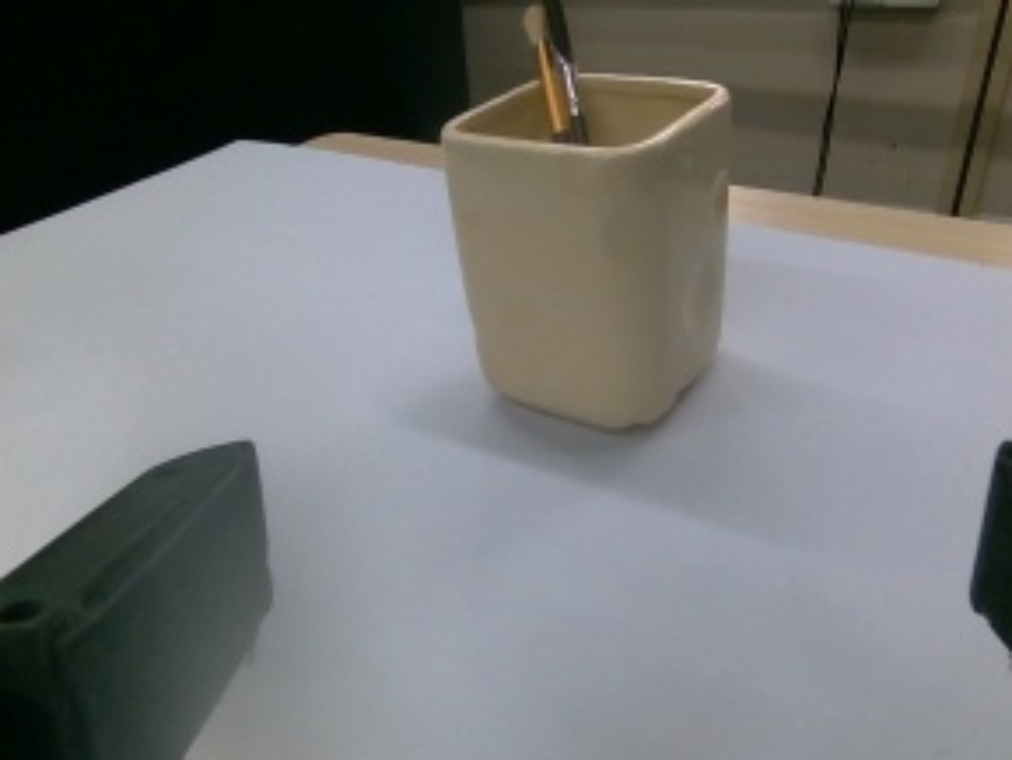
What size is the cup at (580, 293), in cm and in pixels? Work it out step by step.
Physical span ≈ 13.4 cm
Opposite edges: (577, 418), (588, 74)
Span in pixels = sqrt((588 - 577)^2 + (418 - 74)^2) = 344 px
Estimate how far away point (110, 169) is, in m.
0.925
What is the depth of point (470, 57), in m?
1.710
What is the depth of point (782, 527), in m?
0.248
